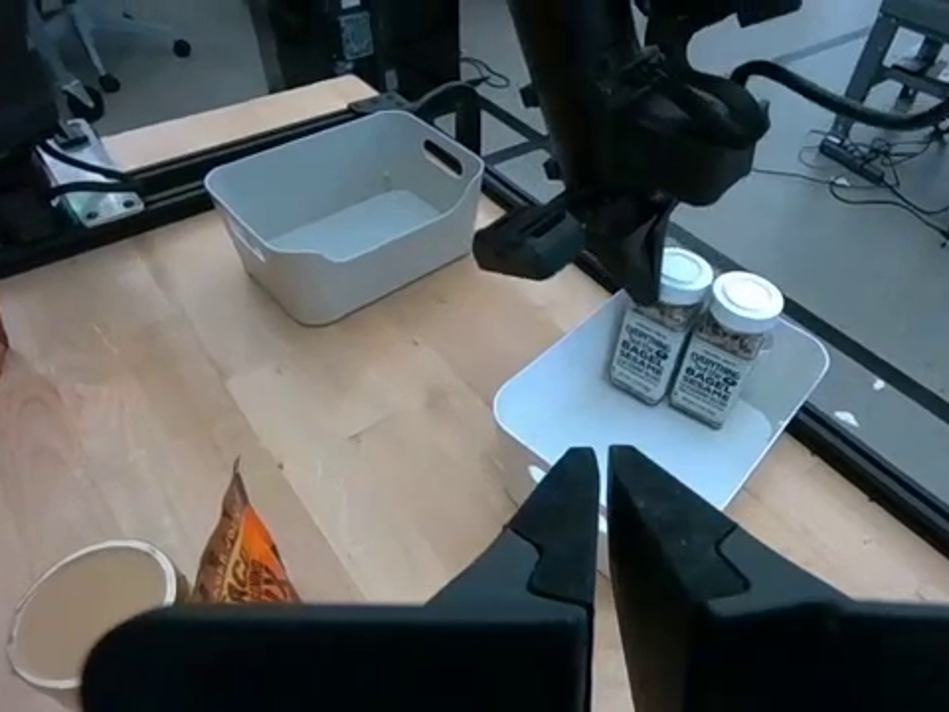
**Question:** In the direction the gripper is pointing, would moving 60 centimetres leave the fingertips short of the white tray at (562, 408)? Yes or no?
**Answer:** No

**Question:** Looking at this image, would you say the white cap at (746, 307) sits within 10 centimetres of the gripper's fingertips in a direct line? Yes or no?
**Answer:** No

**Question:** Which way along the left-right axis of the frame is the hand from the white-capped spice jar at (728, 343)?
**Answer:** left

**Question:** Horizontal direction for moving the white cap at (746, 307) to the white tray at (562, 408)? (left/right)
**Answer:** left

